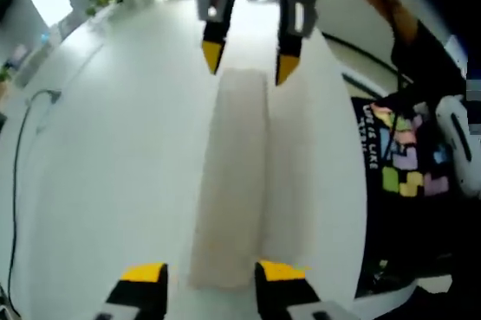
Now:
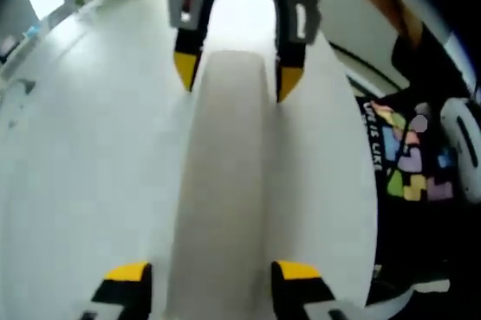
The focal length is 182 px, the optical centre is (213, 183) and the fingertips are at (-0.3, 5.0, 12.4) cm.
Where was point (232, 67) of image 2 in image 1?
[242, 83]
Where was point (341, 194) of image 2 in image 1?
[335, 192]
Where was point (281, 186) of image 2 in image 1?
[285, 184]
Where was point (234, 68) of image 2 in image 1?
[244, 85]
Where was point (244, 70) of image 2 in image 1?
[251, 83]
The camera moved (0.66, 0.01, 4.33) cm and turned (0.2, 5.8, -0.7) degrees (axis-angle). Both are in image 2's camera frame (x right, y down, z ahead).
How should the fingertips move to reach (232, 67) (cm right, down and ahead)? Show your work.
In image 1: (242, 83)
Lens distortion: too large to triangulate
Depth by eye ≈ 13.2 cm
Right of the camera ≈ 1.6 cm
Down from the camera ≈ -10.0 cm
Offset = (right, down, depth) - fingertips = (1.6, -10.0, 13.2) - (-0.3, 5.0, 12.4) = (1.9, -15.0, 0.8) cm
If I closed now, would that point be between the fingertips? no
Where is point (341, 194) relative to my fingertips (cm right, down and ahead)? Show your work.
In image 1: (335, 192)
Lens distortion: too large to triangulate
Depth by eye ≈ 13.3 cm
Right of the camera ≈ 11.5 cm
Down from the camera ≈ 1.0 cm
Offset = (right, down, depth) - fingertips = (11.5, 1.0, 13.3) - (-0.3, 5.0, 12.4) = (11.8, -4.0, 0.9) cm
If I closed now, would that point be between the fingertips? no
